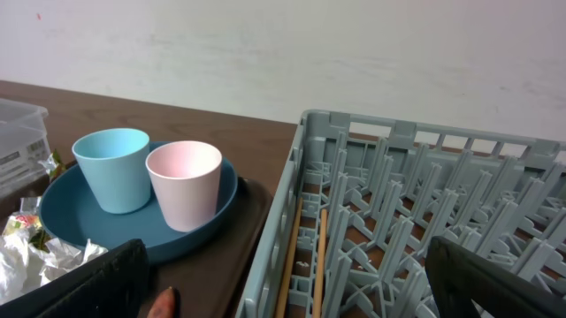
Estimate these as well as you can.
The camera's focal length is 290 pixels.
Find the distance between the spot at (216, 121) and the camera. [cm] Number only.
60.5
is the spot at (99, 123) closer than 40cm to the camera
No
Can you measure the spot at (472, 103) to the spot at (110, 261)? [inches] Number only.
24.3
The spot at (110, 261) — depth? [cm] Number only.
7.6
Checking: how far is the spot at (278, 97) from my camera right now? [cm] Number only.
60.2
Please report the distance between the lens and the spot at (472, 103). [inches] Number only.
20.7
